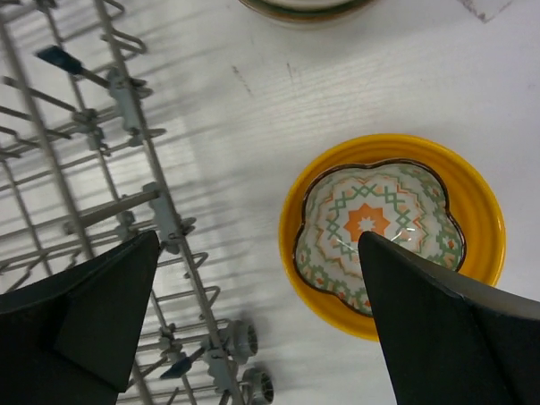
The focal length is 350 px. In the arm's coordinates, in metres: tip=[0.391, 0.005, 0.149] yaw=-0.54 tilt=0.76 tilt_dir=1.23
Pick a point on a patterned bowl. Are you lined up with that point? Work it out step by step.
Patterned bowl: at (395, 198)
Spot straight below the gripper: (279, 212)
Error right in the picture ~ 0.071 m
Error up in the picture ~ 0.008 m
Picture right, in the arm's axes = (cos(yaw), sin(yaw)) = (cos(-0.54), sin(-0.54)) = (0.858, -0.514)
Picture up, in the arm's axes = (-sin(yaw), cos(yaw)) = (0.514, 0.858)
Move = error right * picture right + error up * picture up = 0.071 * (0.858, -0.514) + 0.008 * (0.514, 0.858) = (0.065, -0.030) m
Goal = tip + move = (0.391, 0.005) + (0.065, -0.030) = (0.456, -0.025) m
Length of the move = sqrt(0.065**2 + (-0.030)**2) = 0.072 m
Lined up (within 0.02 m)? 0.072 >= 0.02, so no
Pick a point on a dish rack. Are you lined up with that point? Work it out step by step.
Dish rack: at (224, 343)
Spot straight below the gripper: (279, 212)
Error right in the picture ~ -0.040 m
Error up in the picture ~ -0.096 m
Picture right, in the arm's axes = (cos(yaw), sin(yaw)) = (cos(-0.54), sin(-0.54)) = (0.858, -0.514)
Picture up, in the arm's axes = (-sin(yaw), cos(yaw)) = (0.514, 0.858)
Move = error right * picture right + error up * picture up = -0.040 * (0.858, -0.514) + (-0.096) * (0.514, 0.858) = (-0.084, -0.062) m
Goal = tip + move = (0.391, 0.005) + (-0.084, -0.062) = (0.307, -0.057) m
Length of the move = sqrt((-0.084)**2 + (-0.062)**2) = 0.104 m
Lined up (within 0.02 m)? 0.104 >= 0.02, so no
